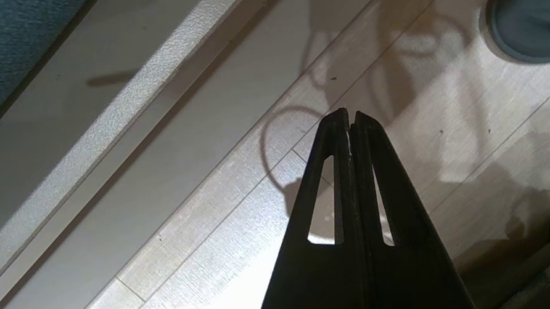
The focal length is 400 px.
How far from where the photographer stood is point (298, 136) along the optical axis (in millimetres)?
534

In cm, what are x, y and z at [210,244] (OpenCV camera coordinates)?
(-8.8, 12.4, 57.6)

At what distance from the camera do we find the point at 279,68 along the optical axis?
1.460 feet

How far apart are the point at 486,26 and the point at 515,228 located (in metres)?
0.276

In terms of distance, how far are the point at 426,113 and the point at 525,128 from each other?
0.134m

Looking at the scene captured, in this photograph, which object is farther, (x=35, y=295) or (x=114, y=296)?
(x=114, y=296)

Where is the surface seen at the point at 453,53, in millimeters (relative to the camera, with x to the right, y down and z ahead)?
(230, -130, 491)

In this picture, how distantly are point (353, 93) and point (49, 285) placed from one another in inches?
17.85

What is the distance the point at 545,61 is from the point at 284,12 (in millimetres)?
336

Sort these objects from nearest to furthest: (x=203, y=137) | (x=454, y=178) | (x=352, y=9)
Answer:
(x=352, y=9) → (x=203, y=137) → (x=454, y=178)

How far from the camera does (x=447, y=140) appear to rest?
0.513m

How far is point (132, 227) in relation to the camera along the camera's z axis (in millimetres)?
503

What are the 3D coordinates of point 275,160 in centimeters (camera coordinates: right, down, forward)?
(0.2, 0.7, 54.4)

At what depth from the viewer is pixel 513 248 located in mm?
529

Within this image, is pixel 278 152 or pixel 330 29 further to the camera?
pixel 278 152

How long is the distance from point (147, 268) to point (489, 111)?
0.517 meters

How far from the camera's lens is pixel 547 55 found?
1.515ft

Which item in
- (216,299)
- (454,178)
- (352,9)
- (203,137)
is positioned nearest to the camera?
(352,9)

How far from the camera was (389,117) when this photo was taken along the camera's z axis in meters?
0.517

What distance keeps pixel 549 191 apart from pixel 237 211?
1.399 ft

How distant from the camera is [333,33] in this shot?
0.431 metres

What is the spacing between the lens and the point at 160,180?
487 mm

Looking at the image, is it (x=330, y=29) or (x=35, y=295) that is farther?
(x=35, y=295)
